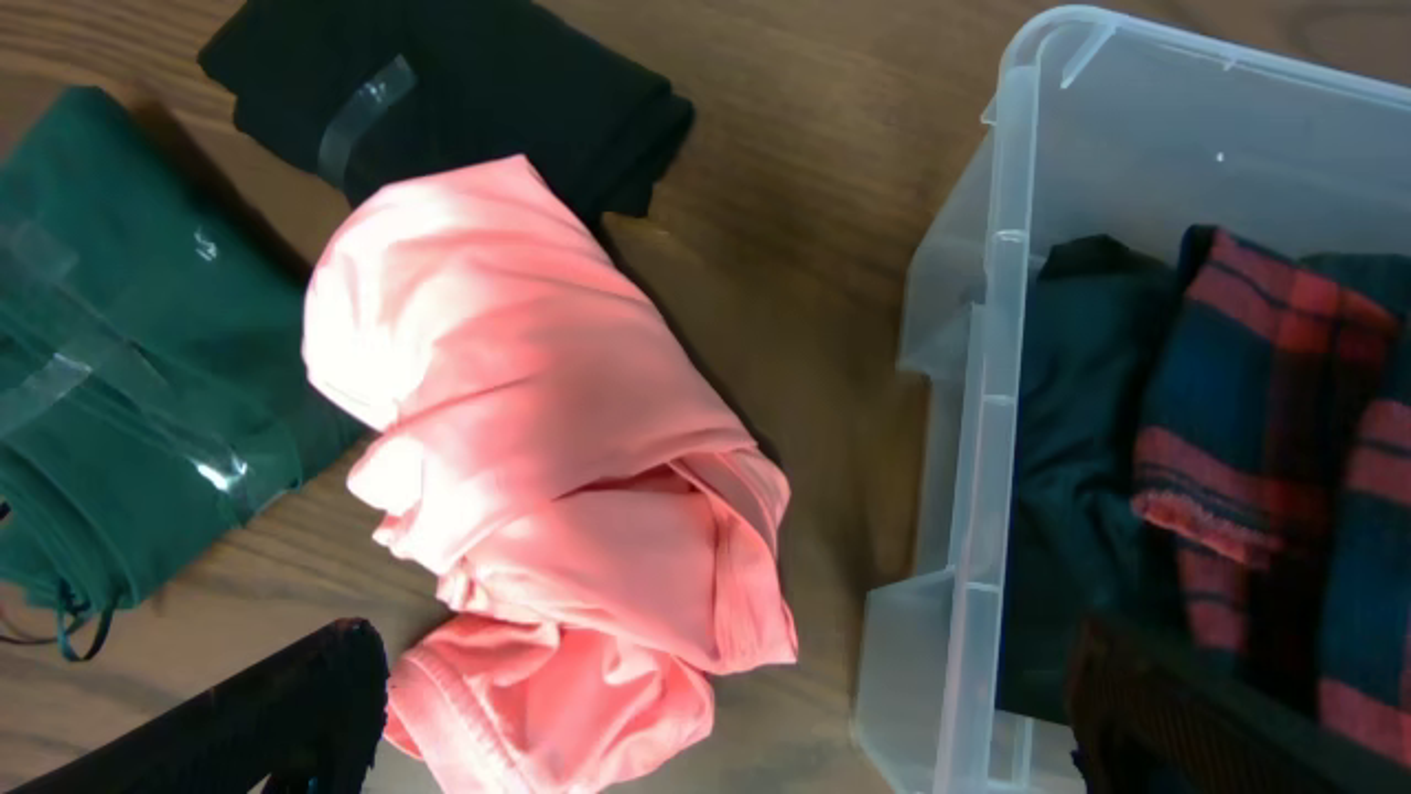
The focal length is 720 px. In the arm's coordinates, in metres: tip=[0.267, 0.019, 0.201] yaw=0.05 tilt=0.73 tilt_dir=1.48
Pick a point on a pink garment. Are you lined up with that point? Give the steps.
Pink garment: pixel (554, 466)
Spot straight below the gripper: (650, 614)
Gap right in the image ≈ -0.035 m
Gap up in the image ≈ 0.049 m
Image right, in the arm's axes = (cos(yaw), sin(yaw)) = (cos(0.05), sin(0.05)) = (0.999, 0.050)
Image up, in the arm's axes = (-sin(yaw), cos(yaw)) = (-0.050, 0.999)
Move = gap right * image right + gap up * image up = -0.035 * (0.999, 0.050) + 0.049 * (-0.050, 0.999) = (-0.037, 0.047) m
New position = tip + move = (0.267, 0.019) + (-0.037, 0.047) = (0.230, 0.066) m
Length of the move = sqrt((-0.037)^2 + 0.047^2) = 0.060 m
Lined up (within 0.02 m)? 0.060 >= 0.02, so no
